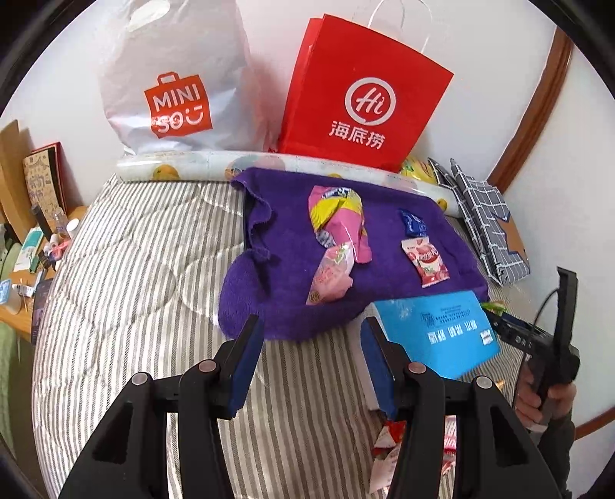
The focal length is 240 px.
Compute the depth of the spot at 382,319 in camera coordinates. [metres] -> Roughly 0.176 metres.
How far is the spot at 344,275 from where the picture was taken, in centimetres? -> Roughly 19.8 centimetres from the viewpoint.
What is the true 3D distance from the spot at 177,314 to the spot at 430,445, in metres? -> Roughly 0.211 metres.
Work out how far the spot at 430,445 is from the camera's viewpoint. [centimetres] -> 4.1 centimetres, roughly.
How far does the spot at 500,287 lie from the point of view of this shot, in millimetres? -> About 363 millimetres from the camera.
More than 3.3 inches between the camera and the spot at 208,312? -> Yes.
